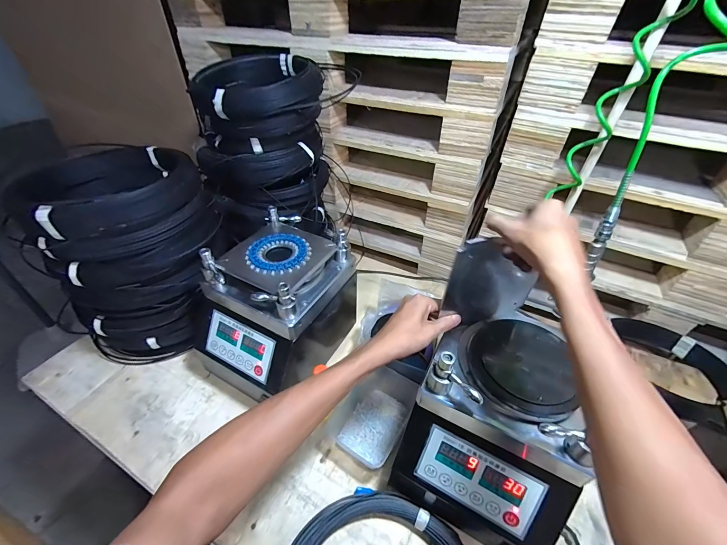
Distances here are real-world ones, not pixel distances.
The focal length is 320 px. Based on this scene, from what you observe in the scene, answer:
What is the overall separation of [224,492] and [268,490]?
0.292 m

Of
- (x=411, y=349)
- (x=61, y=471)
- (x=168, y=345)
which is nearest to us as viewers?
(x=411, y=349)

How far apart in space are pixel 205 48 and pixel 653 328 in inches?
59.52

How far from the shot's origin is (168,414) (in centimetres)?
63.2

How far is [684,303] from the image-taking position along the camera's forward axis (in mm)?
758

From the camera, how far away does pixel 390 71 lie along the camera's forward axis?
89.6 centimetres

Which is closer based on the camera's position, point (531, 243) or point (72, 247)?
point (531, 243)

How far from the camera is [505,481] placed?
41.9cm

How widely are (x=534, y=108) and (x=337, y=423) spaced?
0.785m

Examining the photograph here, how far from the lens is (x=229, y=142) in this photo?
0.767 meters

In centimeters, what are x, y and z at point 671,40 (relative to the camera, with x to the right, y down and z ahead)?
(50.0, -37.6, 51.4)

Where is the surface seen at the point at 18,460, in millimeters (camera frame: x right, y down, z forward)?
(-1436, 784, 1318)

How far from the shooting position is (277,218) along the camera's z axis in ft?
2.239

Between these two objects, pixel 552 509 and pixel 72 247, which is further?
pixel 72 247

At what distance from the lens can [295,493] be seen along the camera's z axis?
0.537 metres

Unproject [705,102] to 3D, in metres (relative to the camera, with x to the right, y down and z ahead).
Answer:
(0.872, -0.433, 0.807)

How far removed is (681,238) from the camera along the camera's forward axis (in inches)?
29.82

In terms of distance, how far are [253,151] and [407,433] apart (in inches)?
27.34

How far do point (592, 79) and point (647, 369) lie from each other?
2.160 ft

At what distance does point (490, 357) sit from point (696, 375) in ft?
1.925

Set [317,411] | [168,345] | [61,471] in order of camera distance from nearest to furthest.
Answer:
1. [317,411]
2. [168,345]
3. [61,471]

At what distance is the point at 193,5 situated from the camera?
946 mm

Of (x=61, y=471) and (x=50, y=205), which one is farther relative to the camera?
(x=61, y=471)
